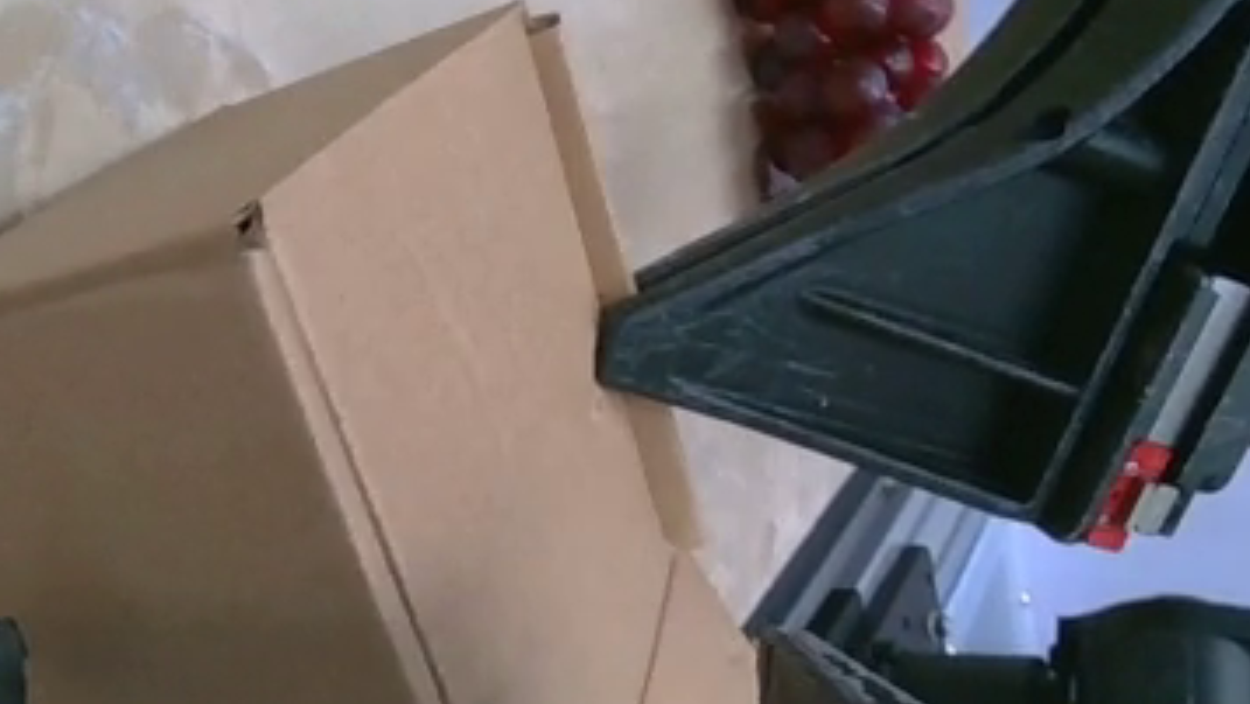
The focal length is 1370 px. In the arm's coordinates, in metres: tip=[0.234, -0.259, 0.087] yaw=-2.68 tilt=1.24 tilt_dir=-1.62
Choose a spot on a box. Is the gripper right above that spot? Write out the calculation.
Box: at (253, 422)
Going straight down, the gripper lands at: (384, 656)
Error right in the picture ≈ -0.023 m
Error up in the picture ≈ 0.023 m
Picture right, in the arm's axes = (cos(yaw), sin(yaw)) = (cos(-2.68), sin(-2.68)) = (-0.895, -0.445)
Picture up, in the arm's axes = (-sin(yaw), cos(yaw)) = (0.445, -0.895)
Move = error right * picture right + error up * picture up = -0.023 * (-0.895, -0.445) + 0.023 * (0.445, -0.895) = (0.031, -0.010) m
New position = tip + move = (0.234, -0.259) + (0.031, -0.010) = (0.265, -0.269) m
Length of the move = sqrt(0.031^2 + (-0.010)^2) = 0.033 m
Lined up (within 0.02 m)? 0.033 >= 0.02, so no
